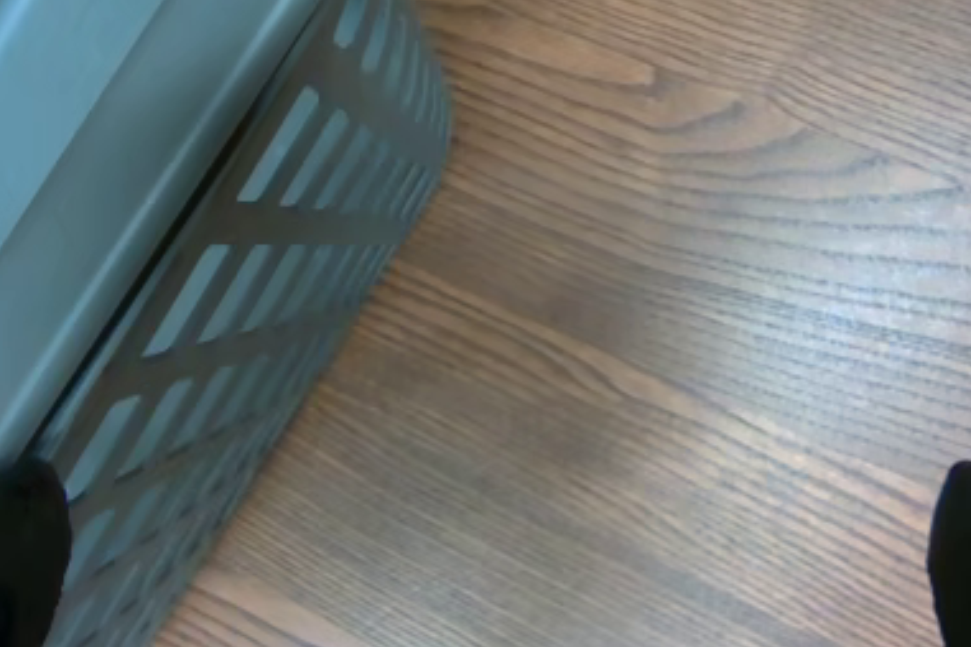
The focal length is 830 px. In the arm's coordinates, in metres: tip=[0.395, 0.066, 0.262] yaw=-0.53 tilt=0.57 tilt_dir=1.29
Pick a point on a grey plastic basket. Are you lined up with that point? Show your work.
Grey plastic basket: pixel (59, 98)
Going straight down, the gripper lands at: (581, 355)
Offset right in the image ≈ -0.247 m
Offset up in the image ≈ 0.116 m
Image right, in the arm's axes = (cos(yaw), sin(yaw)) = (cos(-0.53), sin(-0.53)) = (0.863, -0.506)
Image up, in the arm's axes = (-sin(yaw), cos(yaw)) = (0.506, 0.863)
Move = offset right × image right + offset up × image up = -0.247 × (0.863, -0.506) + 0.116 × (0.506, 0.863) = (-0.154, 0.225) m
Goal = tip + move = (0.395, 0.066) + (-0.154, 0.225) = (0.241, 0.291) m
Length of the move = √((-0.154)² + 0.225²) = 0.273 m
Lined up (within 0.02 m)? 0.273 ≥ 0.02, so no
